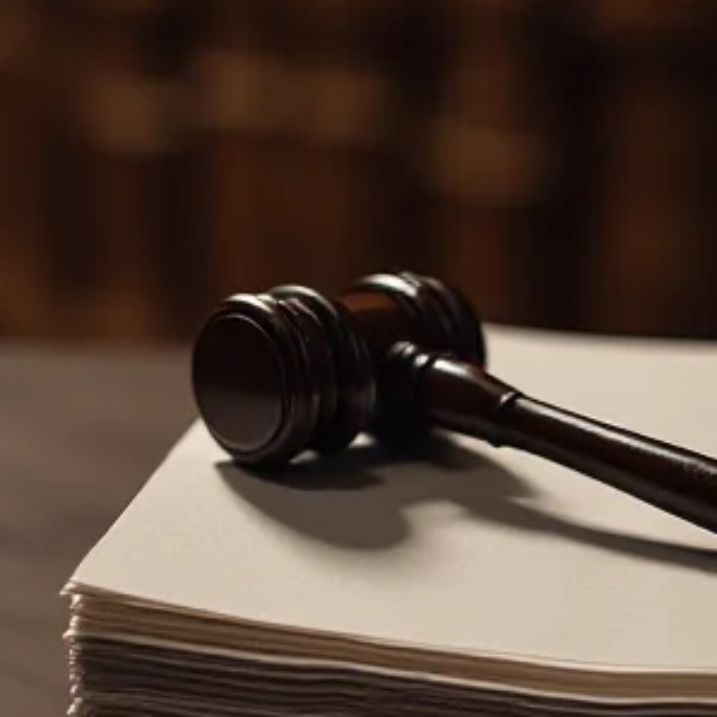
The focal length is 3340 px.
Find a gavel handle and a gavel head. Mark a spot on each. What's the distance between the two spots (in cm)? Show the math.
Gavel handle: at (643, 470), depth ≈ 95.5 cm
Gavel head: at (321, 364), depth ≈ 99.9 cm
Difference across the image ≈ 9.8 cm
Depth difference = 99.9 - 95.5 = 4.4 cm
Straight-line distance = √(difference across the image² + depth difference²) = √(9.8² + 4.4²) = 10.7 cm
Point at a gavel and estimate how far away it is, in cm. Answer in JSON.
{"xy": [448, 383], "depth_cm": 102.8}
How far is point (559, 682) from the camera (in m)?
0.85
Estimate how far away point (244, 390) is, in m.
1.00
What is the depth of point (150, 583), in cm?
88.4
